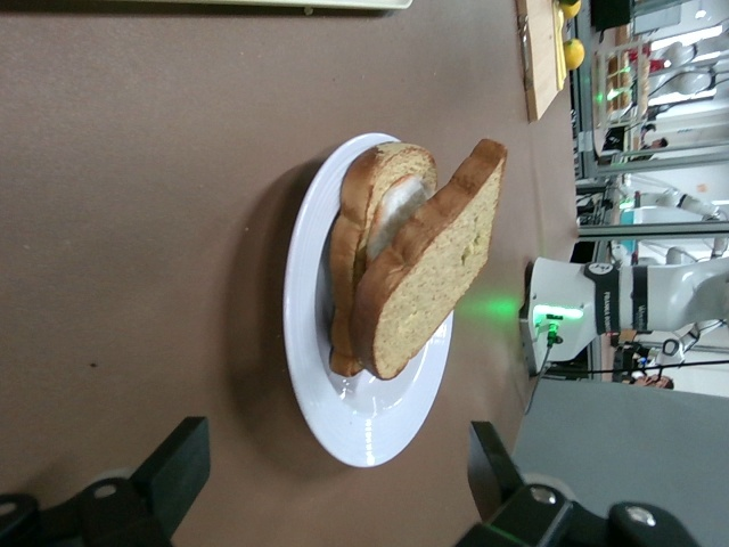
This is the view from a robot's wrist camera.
(1) Is the spot at pixel column 660, row 525 farther from the camera than the spot at pixel column 22, row 365?
Solution: no
(2) Of the spot at pixel column 247, row 18 and the spot at pixel column 613, row 332, which sits deeper in the scene?
Solution: the spot at pixel column 613, row 332
(3) Depth estimate for the spot at pixel column 486, row 180, please. Report lengths in centimetres. A rough figure will do.
Solution: roughly 26 cm
(4) Camera-wise, the spot at pixel column 408, row 68 or the spot at pixel column 374, row 329, which is closer?
Solution: the spot at pixel column 374, row 329
(5) In the actual world, the spot at pixel column 486, row 180 is how far from the spot at pixel column 22, row 365 (centimetres)? A rough figure will do.
Solution: roughly 24 cm
(6) Taking depth into account, what's the distance between the spot at pixel column 613, row 332 and the spot at pixel column 374, row 329 (centimetres)? A rough figure will do.
Solution: roughly 67 cm
